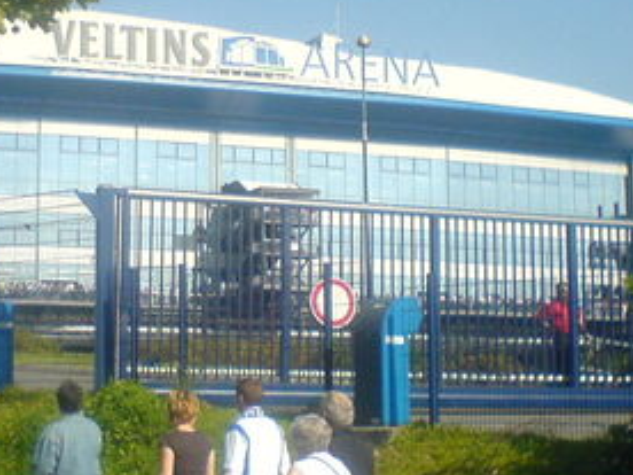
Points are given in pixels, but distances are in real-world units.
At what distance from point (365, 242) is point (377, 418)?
6.13 ft

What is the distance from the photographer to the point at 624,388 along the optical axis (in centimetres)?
1167

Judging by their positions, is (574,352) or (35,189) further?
(35,189)

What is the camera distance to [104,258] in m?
14.0

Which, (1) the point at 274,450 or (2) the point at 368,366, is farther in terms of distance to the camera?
(2) the point at 368,366

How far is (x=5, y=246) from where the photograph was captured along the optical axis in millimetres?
15508

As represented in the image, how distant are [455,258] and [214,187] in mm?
43638

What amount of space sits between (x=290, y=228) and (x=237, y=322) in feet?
3.18

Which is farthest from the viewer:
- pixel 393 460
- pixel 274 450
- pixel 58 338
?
pixel 58 338

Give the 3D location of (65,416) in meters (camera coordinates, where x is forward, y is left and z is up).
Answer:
(10.11, 1.65, -1.18)

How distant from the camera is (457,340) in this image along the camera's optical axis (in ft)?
44.7

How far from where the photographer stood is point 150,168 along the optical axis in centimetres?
5615

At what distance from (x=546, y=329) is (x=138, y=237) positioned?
3.74 metres

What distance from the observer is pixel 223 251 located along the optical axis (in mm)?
13979

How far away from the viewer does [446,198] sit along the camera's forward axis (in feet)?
198

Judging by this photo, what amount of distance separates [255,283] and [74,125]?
42.0m

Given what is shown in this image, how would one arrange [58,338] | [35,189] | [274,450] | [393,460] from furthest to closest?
[35,189], [58,338], [393,460], [274,450]

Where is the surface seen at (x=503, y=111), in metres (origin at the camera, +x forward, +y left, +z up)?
(60.91, -7.33, 4.97)

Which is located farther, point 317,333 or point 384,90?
point 384,90

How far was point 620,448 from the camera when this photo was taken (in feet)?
31.2

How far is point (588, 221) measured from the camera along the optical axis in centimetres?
1361

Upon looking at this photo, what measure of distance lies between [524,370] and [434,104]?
46.5m

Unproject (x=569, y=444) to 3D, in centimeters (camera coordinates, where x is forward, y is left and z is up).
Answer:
(1109, -179, -146)
